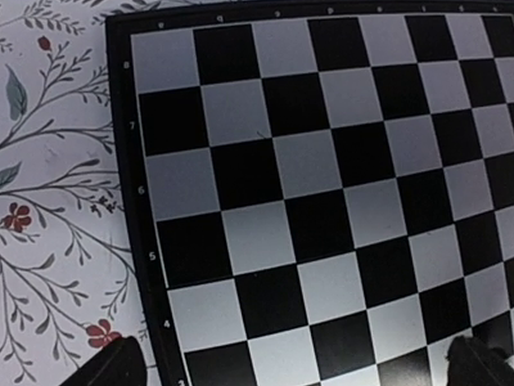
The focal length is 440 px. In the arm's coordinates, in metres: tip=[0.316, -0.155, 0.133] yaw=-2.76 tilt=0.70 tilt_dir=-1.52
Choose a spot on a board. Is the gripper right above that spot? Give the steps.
Board: at (345, 179)
Spot straight below the gripper: (234, 298)
Gap right in the image ≈ 0.056 m
Gap up in the image ≈ 0.059 m
Image right, in the arm's axes = (cos(yaw), sin(yaw)) = (cos(-2.76), sin(-2.76)) = (-0.928, -0.372)
Image up, in the arm's axes = (-sin(yaw), cos(yaw)) = (0.372, -0.928)
Move = gap right × image right + gap up × image up = 0.056 × (-0.928, -0.372) + 0.059 × (0.372, -0.928) = (-0.030, -0.076) m
New position = tip + move = (0.316, -0.155) + (-0.030, -0.076) = (0.286, -0.231) m
Distance to move = √((-0.030)² + (-0.076)²) = 0.082 m
Lined up (within 0.02 m)? 0.082 ≥ 0.02, so no
